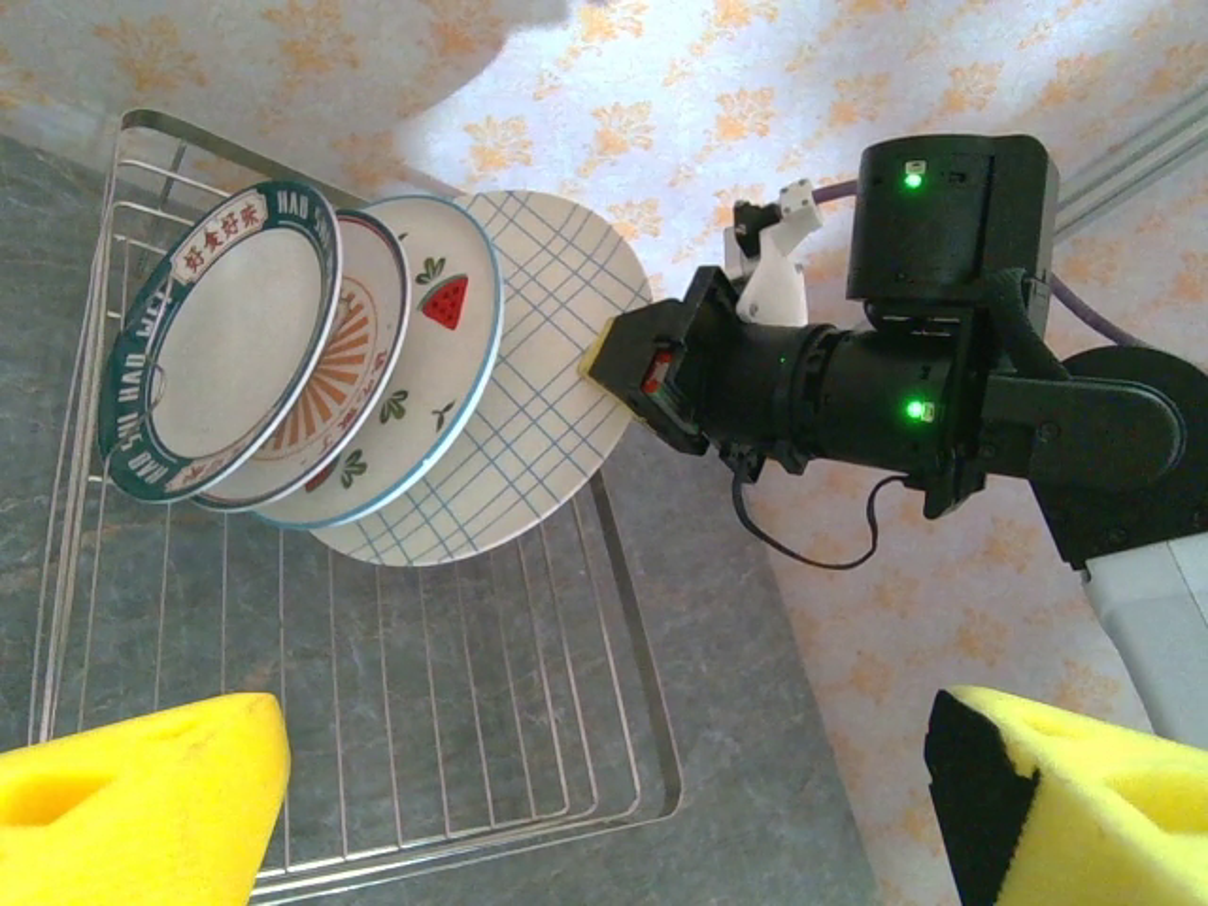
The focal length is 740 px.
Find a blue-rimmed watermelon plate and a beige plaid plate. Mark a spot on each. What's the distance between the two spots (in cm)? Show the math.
Blue-rimmed watermelon plate: pixel (431, 387), depth: about 38.8 cm
Beige plaid plate: pixel (548, 406), depth: about 41.3 cm
Offset across the image: about 6.0 cm
Depth offset = 41.3 - 38.8 = 2.5 cm
Total distance = sqrt(offset across the image^2 + depth offset^2) = sqrt(6.0^2 + 2.5^2) = 6.5 cm
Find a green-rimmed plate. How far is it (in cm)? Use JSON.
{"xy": [218, 340], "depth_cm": 39.2}
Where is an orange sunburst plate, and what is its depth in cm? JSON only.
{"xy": [340, 369], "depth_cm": 38.2}
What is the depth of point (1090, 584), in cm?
24.7
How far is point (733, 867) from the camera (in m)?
0.570
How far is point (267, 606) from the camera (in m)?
0.428
